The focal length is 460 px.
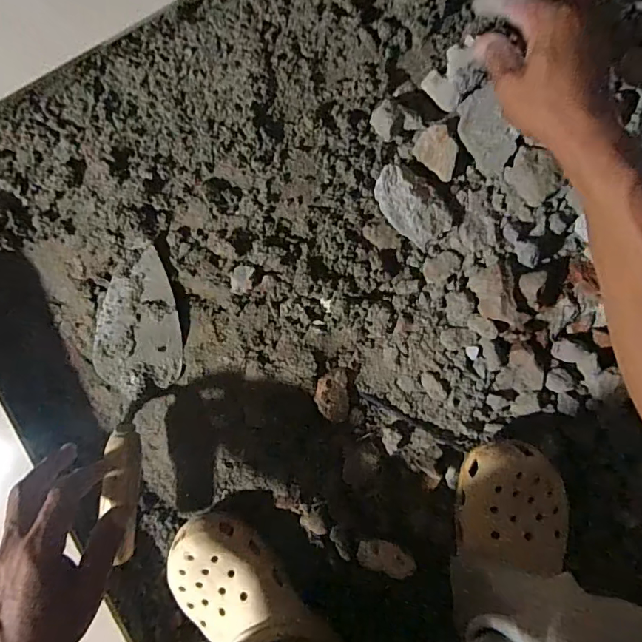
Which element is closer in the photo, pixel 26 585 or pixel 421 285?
pixel 26 585

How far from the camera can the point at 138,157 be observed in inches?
17.88

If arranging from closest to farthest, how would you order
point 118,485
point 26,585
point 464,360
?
point 26,585 → point 118,485 → point 464,360

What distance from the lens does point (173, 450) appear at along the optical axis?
1.644ft

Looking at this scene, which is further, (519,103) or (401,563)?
(401,563)

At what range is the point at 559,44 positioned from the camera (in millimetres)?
316

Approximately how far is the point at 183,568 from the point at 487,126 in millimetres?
522

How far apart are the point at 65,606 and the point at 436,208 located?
1.499 ft

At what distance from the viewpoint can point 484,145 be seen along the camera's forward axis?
0.428 meters

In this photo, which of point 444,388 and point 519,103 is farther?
point 444,388

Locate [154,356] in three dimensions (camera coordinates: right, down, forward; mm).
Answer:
(-176, 37, 482)

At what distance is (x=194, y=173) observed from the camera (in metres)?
0.454

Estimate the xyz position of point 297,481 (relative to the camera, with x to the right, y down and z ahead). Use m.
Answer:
(-0.025, 0.173, 0.492)

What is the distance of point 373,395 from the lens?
487 millimetres

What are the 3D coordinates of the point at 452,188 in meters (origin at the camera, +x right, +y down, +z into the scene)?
(0.132, -0.132, 0.459)

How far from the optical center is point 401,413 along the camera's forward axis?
0.485m

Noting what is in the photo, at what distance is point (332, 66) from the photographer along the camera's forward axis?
43.0 centimetres

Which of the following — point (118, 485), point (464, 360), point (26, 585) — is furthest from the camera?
point (464, 360)

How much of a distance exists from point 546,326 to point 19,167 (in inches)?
22.17

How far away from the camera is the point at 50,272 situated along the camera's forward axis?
19.27 inches

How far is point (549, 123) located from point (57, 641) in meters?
0.521

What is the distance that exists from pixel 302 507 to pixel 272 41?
467mm

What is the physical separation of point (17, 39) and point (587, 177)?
2.660 ft
